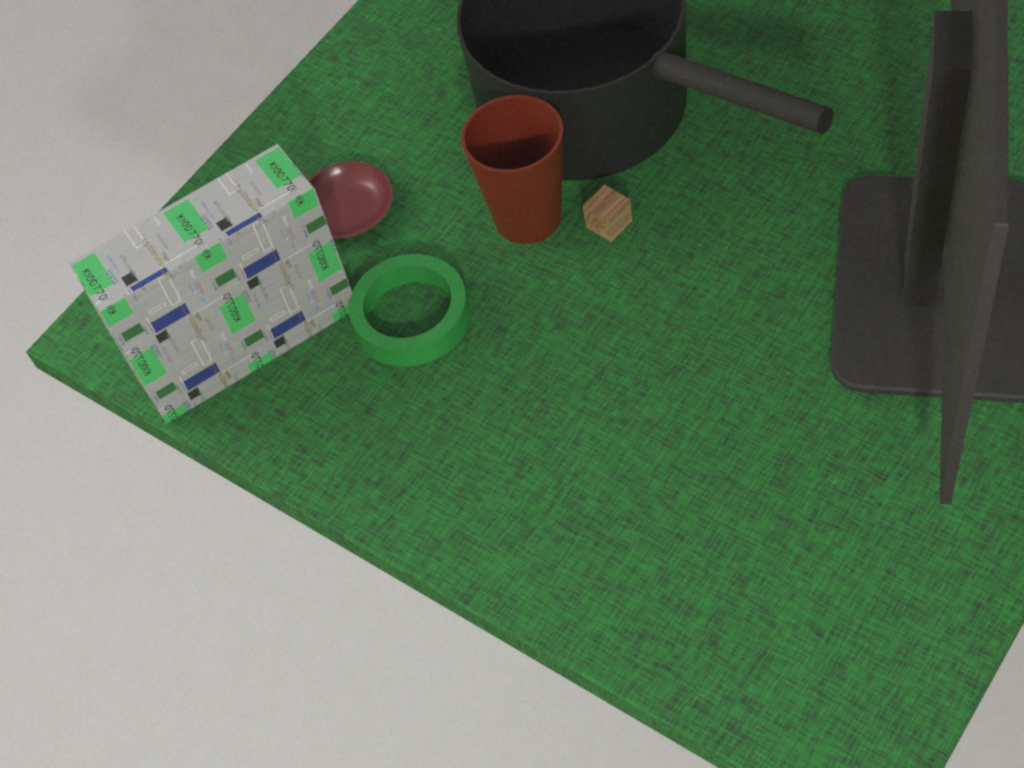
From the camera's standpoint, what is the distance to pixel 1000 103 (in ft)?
2.914

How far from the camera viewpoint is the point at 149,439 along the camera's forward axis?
2.270 meters

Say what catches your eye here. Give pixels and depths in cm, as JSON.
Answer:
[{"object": "pot", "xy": [599, 56], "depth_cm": 148.7}, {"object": "box", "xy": [218, 282], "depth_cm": 124.3}]

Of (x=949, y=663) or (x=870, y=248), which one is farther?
(x=870, y=248)

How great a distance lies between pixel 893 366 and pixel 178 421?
0.590 m

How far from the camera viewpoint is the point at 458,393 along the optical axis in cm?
130.3

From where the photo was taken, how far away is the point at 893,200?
134.1 cm

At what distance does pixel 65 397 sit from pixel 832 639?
1497 millimetres

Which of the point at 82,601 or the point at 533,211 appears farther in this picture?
the point at 82,601

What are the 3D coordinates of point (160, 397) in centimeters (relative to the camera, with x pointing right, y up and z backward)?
(-28.9, -1.1, -129.7)

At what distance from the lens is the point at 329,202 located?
1.431 m

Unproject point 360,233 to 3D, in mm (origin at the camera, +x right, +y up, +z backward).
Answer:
(-134, 133, -1390)

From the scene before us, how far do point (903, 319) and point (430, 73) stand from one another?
0.522 meters

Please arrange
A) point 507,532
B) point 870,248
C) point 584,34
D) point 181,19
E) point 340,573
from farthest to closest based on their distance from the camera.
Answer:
point 181,19 → point 340,573 → point 584,34 → point 870,248 → point 507,532

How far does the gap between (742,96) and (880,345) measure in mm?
229

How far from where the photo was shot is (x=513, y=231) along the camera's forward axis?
53.71 inches

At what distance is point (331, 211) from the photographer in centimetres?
142.5

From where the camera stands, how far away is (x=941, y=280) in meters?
1.289
